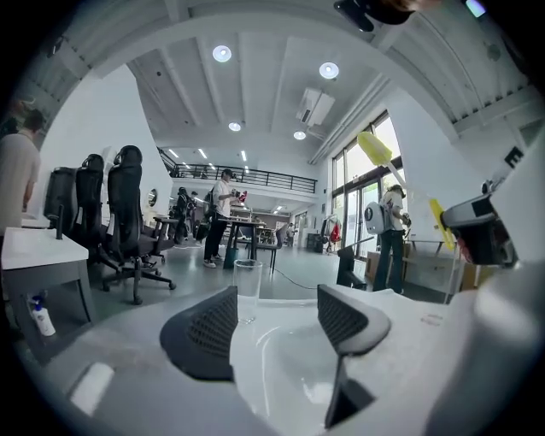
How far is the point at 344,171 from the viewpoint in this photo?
14.358 ft

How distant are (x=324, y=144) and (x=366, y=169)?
7.543 ft

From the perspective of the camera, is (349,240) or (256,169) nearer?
(349,240)

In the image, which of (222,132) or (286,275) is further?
(222,132)

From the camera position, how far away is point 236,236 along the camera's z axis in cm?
224.4

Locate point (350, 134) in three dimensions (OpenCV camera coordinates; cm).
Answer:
(269.2, -292.9, 361.2)

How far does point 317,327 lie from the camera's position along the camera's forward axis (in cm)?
22.8

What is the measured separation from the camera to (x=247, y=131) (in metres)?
5.85

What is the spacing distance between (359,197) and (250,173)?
15.935 feet

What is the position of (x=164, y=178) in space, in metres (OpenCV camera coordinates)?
(-3.708, -1.384, 3.598)

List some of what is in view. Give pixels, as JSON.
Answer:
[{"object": "cup", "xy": [248, 280]}]

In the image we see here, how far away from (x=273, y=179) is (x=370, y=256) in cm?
527.7

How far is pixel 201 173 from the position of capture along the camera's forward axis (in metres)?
6.07

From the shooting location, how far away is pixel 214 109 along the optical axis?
4698 millimetres

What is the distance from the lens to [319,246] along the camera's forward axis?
4.91 meters

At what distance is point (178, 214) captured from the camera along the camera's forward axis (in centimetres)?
307.7

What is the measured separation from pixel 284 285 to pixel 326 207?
14.616 feet

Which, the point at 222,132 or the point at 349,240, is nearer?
the point at 349,240
